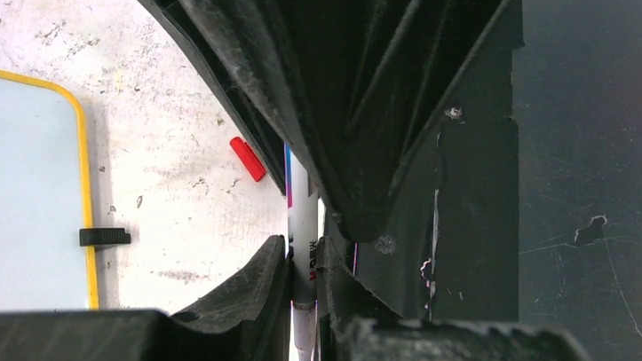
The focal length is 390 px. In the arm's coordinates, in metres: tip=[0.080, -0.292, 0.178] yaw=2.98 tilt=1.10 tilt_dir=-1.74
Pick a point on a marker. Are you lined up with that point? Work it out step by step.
Marker: pixel (300, 189)
Where the gripper would land if it went straight down: (302, 244)
Gap right in the image ≈ 0.001 m
Gap up in the image ≈ 0.014 m
Image right, in the arm's axes = (cos(yaw), sin(yaw)) = (cos(2.98), sin(2.98)) = (-0.987, 0.161)
Image up, in the arm's axes = (-sin(yaw), cos(yaw)) = (-0.161, -0.987)
Move = gap right * image right + gap up * image up = 0.001 * (-0.987, 0.161) + 0.014 * (-0.161, -0.987) = (-0.003, -0.014) m
Goal = tip + move = (0.080, -0.292) + (-0.003, -0.014) = (0.077, -0.306) m
Length of the move = sqrt((-0.003)^2 + (-0.014)^2) = 0.014 m
Lined up (within 0.02 m)? 0.014 < 0.02, so yes
